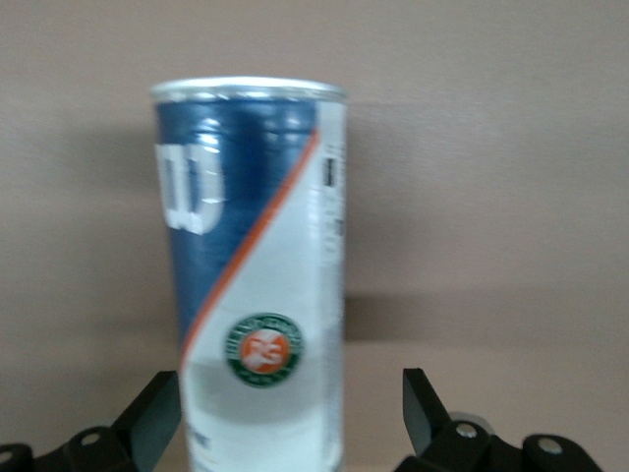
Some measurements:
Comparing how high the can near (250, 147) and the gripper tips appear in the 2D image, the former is higher.
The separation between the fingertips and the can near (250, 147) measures 10.1cm.
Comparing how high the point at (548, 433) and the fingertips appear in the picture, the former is lower.
